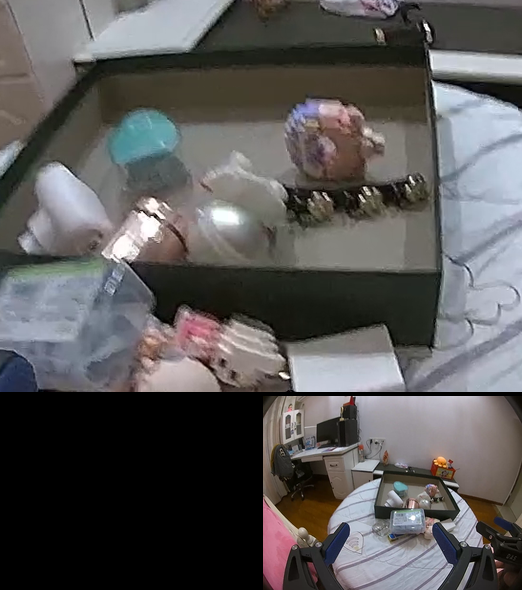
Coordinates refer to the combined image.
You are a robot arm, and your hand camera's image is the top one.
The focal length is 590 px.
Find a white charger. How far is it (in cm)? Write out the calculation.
Location: (345, 376)
Edges: (290, 388), (400, 367)
Span in the image = √((400 - 290)² + (388 - 367)²) = 112 px
Actual span ≈ 5.1 cm
Depth = focal length · actual span / span in the image = 590 · 5.1 / 112 = 26.9 cm
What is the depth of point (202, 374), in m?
0.253
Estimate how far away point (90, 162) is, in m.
0.454
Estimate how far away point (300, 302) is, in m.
0.278
